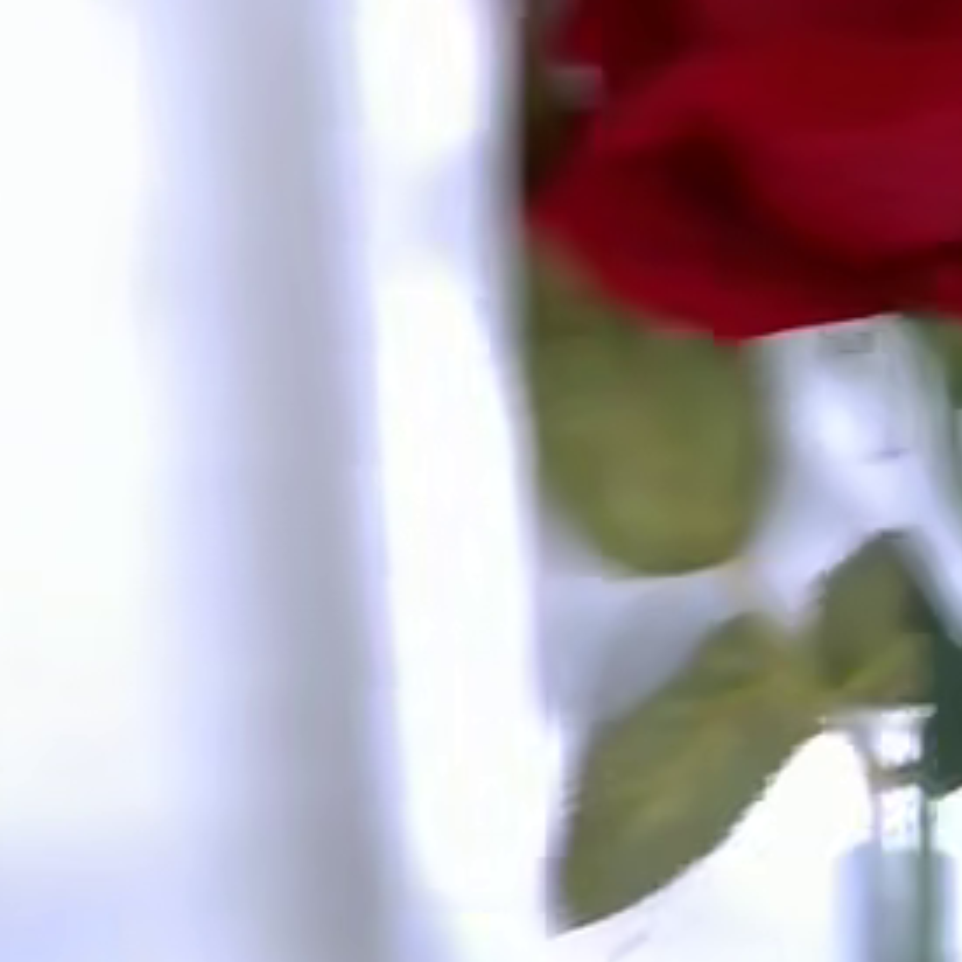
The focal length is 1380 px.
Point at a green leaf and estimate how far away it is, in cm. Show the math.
Location: (652, 795)
Edge pixels: (553, 880), (799, 667)
Span in pixels = sqrt((799 - 553)^2 + (880 - 667)^2) = 325 px
Physical span ≈ 5.3 cm
Distance from the camera = focal length * physical span / span in pixels = 1380 * 5.3 / 325 = 22.5 cm
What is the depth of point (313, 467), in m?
0.20
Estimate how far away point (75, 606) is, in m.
0.20
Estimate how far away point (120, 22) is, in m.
0.18
